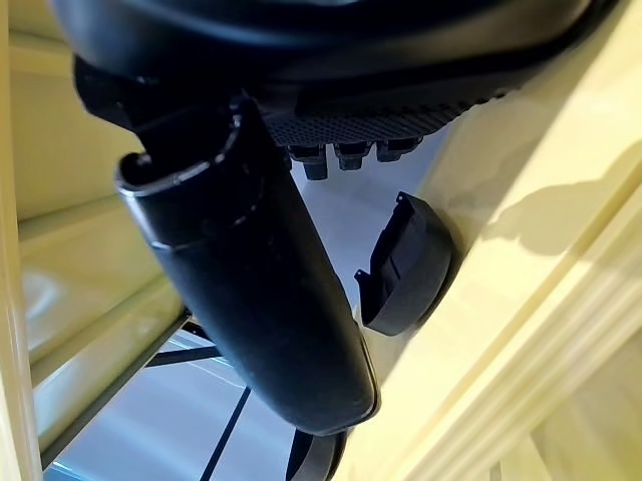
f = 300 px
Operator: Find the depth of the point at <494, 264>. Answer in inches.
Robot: 7.8
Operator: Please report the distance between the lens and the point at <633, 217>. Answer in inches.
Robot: 4.8
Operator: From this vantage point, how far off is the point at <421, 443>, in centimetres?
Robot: 18.5
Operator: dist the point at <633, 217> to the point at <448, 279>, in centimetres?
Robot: 13.9
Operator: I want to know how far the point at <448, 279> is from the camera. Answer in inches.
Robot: 10.0
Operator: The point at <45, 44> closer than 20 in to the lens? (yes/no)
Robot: Yes.
